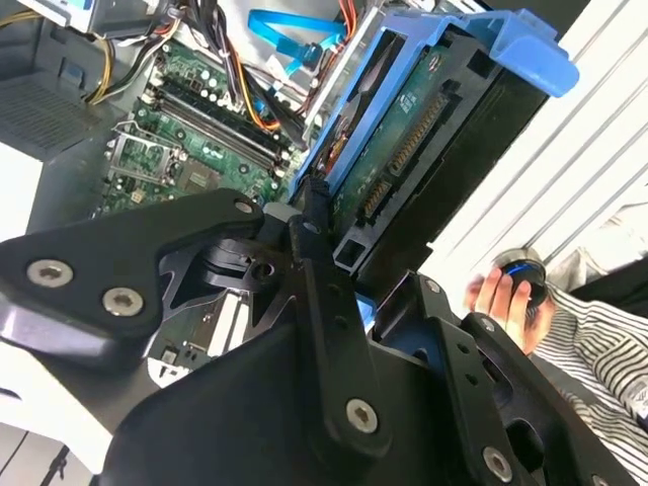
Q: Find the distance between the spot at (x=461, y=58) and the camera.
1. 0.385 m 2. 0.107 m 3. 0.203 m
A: 2
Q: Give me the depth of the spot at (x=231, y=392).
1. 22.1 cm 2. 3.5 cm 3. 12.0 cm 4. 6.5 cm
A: 4
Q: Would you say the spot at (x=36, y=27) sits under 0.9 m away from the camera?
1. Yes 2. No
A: 1
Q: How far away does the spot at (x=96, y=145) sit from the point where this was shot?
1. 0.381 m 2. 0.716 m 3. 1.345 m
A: 1
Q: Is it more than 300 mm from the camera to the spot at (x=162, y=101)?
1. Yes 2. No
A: 1
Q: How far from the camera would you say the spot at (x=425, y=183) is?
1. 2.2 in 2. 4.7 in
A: 2
